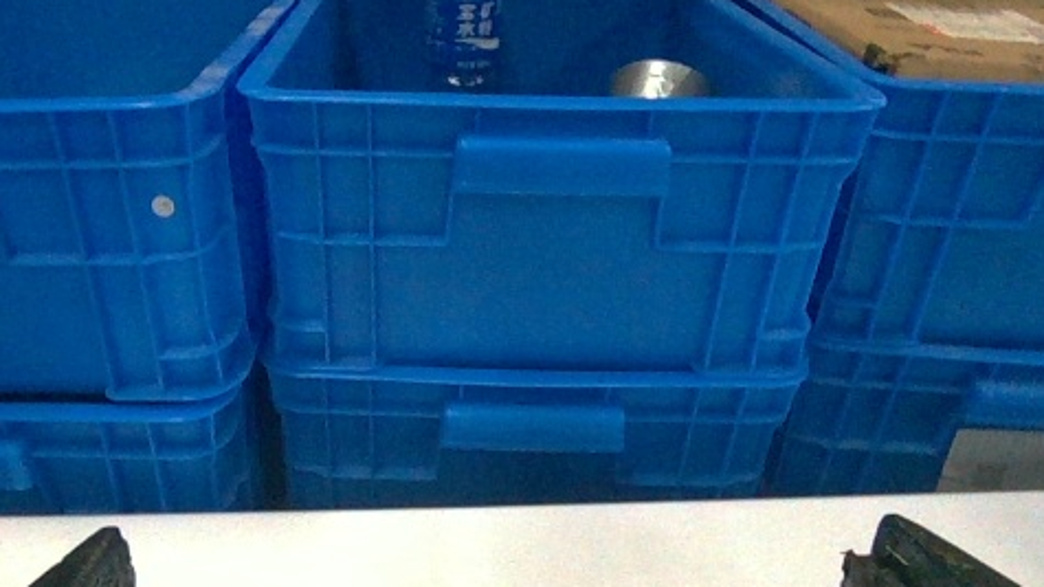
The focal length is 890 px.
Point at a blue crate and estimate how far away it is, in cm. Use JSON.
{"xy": [543, 223], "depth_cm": 45.1}
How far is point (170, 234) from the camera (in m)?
0.419
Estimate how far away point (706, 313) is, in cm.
48.2
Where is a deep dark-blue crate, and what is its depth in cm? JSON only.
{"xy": [387, 436], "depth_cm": 52.3}
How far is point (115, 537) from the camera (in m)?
0.095
